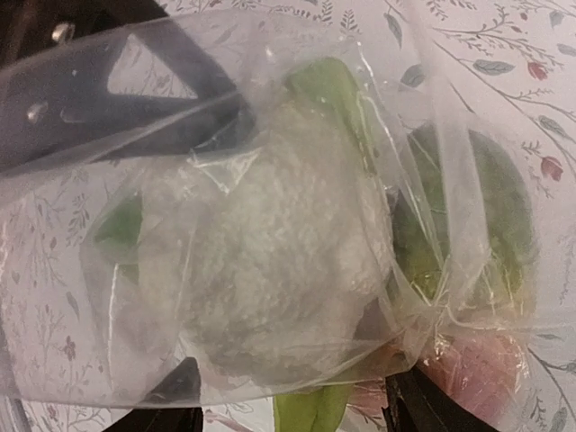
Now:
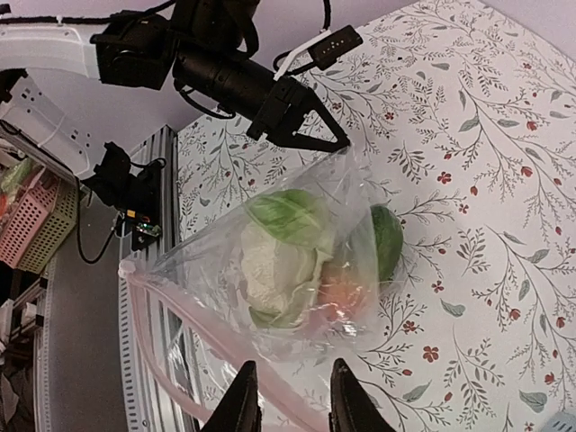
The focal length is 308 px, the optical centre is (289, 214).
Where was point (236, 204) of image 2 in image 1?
[41, 283]
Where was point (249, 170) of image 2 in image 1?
[51, 221]
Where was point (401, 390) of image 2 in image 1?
out of view
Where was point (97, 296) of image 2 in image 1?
out of view
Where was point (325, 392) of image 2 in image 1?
out of view
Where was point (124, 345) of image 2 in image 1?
out of view
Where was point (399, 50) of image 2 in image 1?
out of view
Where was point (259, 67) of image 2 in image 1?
moved
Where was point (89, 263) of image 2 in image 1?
out of view
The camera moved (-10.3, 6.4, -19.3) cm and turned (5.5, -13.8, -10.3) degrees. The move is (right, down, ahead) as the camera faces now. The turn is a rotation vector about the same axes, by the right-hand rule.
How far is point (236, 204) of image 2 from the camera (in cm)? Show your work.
In image 1: (41, 283)
Lens distortion: too large to triangulate
Depth ≈ 45.3 cm
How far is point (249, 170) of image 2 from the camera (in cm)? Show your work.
In image 1: (51, 221)
Lens distortion: too large to triangulate
Depth ≈ 47.3 cm
